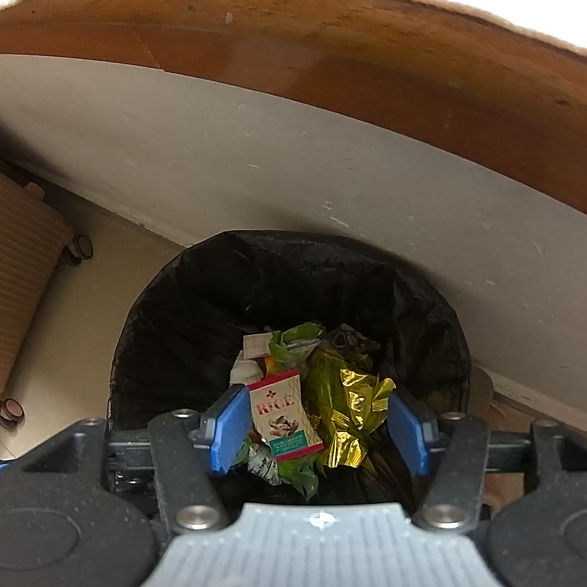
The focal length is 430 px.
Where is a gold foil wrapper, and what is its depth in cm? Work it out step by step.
Pixel: (345, 401)
Edge pixels: (326, 466), (352, 369)
Apparent size = √((352 - 326)² + (466 - 369)²) = 100 px
True size ≈ 10.7 cm
Distance from the camera = focal length · true size / apparent size = 430 · 10.7 / 100 = 46.0 cm
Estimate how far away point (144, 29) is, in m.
0.124
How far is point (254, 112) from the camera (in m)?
0.214
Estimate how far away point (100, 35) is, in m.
0.136
